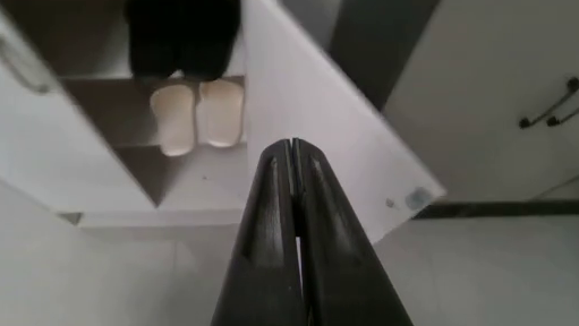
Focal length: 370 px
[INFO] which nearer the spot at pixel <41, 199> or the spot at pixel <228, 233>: spot at pixel <41, 199>
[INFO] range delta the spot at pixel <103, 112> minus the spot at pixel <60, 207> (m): -0.159
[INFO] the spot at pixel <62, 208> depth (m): 0.908
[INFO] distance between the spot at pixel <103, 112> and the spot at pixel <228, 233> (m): 0.451
